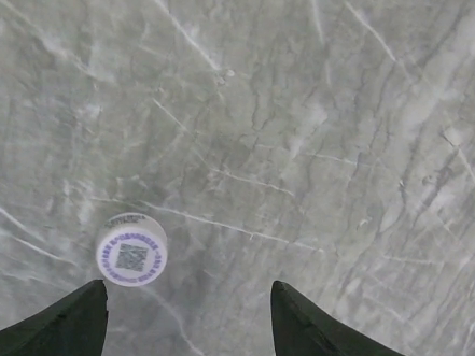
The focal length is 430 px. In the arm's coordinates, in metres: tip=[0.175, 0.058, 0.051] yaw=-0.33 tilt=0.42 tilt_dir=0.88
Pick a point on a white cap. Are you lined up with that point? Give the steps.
White cap: at (133, 241)
Spot straight below the gripper: (175, 235)
Error right in the image ≈ -0.017 m
Error up in the image ≈ 0.005 m
Image right, in the arm's axes = (cos(yaw), sin(yaw)) = (cos(-0.33), sin(-0.33)) = (0.946, -0.324)
Image up, in the arm's axes = (-sin(yaw), cos(yaw)) = (0.324, 0.946)
Move = error right × image right + error up × image up = -0.017 × (0.946, -0.324) + 0.005 × (0.324, 0.946) = (-0.014, 0.010) m
Goal = tip + move = (0.175, 0.058) + (-0.014, 0.010) = (0.161, 0.068) m
Length of the move = √((-0.014)² + 0.010²) = 0.017 m
Lined up (within 0.02 m)? 0.017 < 0.02, so yes
